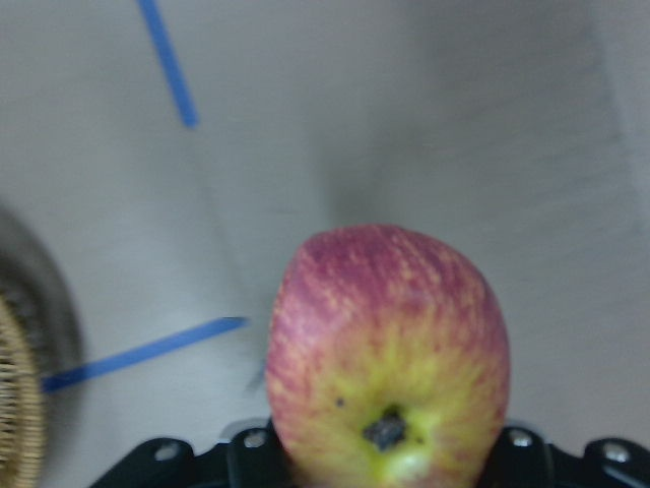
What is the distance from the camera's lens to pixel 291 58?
27.4 centimetres

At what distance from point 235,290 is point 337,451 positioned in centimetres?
20.4

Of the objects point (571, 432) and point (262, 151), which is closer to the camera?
point (262, 151)

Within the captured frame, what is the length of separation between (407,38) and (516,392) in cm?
23.3

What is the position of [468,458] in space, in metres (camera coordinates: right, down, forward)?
(0.031, 0.049, 0.108)

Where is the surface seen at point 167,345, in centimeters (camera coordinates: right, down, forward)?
(-10.7, 6.5, 30.4)

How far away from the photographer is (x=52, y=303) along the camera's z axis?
0.982 feet

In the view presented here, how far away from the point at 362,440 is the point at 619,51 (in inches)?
10.97

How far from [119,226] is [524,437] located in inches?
10.23

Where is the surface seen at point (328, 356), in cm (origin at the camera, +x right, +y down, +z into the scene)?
(-0.1, 2.5, 10.5)

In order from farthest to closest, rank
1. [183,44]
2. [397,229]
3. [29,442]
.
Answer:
[29,442], [183,44], [397,229]

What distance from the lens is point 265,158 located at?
0.288 meters

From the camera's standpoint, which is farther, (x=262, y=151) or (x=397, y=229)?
(x=262, y=151)

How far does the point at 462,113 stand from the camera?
28.2 centimetres

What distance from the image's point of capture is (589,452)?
105 millimetres

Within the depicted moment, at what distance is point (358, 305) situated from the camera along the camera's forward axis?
0.106 m

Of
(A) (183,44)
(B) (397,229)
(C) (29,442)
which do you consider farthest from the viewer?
(C) (29,442)

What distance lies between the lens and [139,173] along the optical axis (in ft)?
0.947

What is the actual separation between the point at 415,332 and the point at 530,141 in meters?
0.221

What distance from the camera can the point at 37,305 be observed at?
0.982 ft

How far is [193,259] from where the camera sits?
29.8cm

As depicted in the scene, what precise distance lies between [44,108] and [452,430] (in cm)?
29.4
